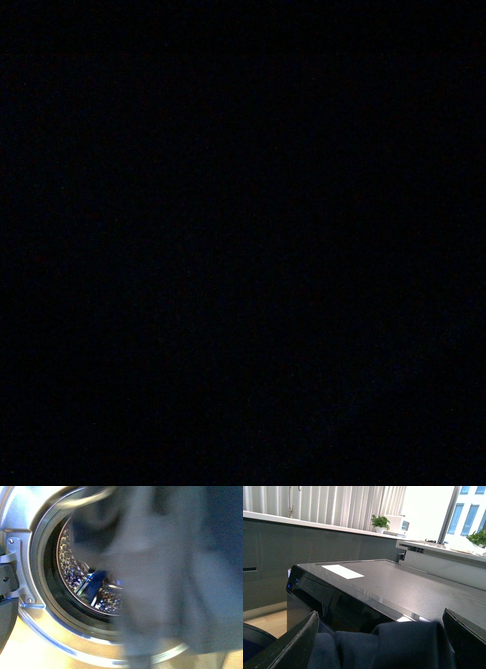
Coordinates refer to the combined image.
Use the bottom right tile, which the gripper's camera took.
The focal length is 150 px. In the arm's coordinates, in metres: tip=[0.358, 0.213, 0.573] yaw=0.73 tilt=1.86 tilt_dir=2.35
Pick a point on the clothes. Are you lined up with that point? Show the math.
Clothes: at (394, 645)
Where the gripper would land if lowered vertically: (366, 660)
Gap right in the picture ~ 0.018 m
Gap up in the picture ~ 0.000 m
Picture right, in the arm's axes = (cos(yaw), sin(yaw)) = (cos(0.73), sin(0.73)) = (0.745, 0.667)
Picture up, in the arm's axes = (-sin(yaw), cos(yaw)) = (-0.667, 0.745)
Move = gap right * picture right + gap up * picture up = 0.018 * (0.745, 0.667) + 0.000 * (-0.667, 0.745) = (0.013, 0.012) m
New position = tip + move = (0.358, 0.213) + (0.013, 0.012) = (0.371, 0.225) m
Length of the move = sqrt(0.013**2 + 0.012**2) = 0.018 m
Lined up (within 0.02 m)? 0.018 < 0.02, so yes
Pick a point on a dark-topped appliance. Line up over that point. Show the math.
Dark-topped appliance: at (402, 581)
Where the gripper would land if lowered vertically: (366, 660)
Gap right in the picture ~ 0.137 m
Gap up in the picture ~ 0.409 m
Picture right, in the arm's axes = (cos(yaw), sin(yaw)) = (cos(0.73), sin(0.73)) = (0.745, 0.667)
Picture up, in the arm's axes = (-sin(yaw), cos(yaw)) = (-0.667, 0.745)
Move = gap right * picture right + gap up * picture up = 0.137 * (0.745, 0.667) + 0.409 * (-0.667, 0.745) = (-0.171, 0.396) m
New position = tip + move = (0.358, 0.213) + (-0.171, 0.396) = (0.187, 0.609) m
Length of the move = sqrt((-0.171)**2 + 0.396**2) = 0.431 m
Lined up to begin with (within 0.02 m)? 0.431 >= 0.02, so no
